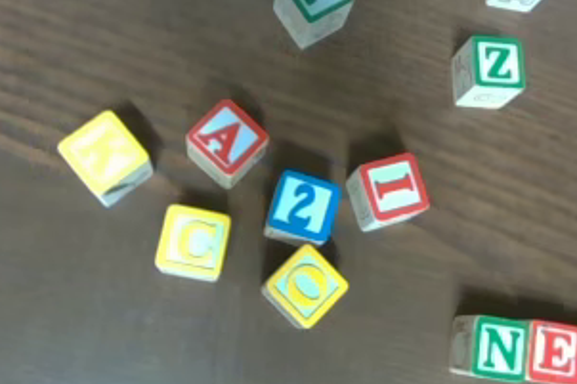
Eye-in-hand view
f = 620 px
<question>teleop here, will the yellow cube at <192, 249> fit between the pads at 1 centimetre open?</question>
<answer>No.</answer>
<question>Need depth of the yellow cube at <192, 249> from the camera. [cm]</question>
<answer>28.7 centimetres.</answer>
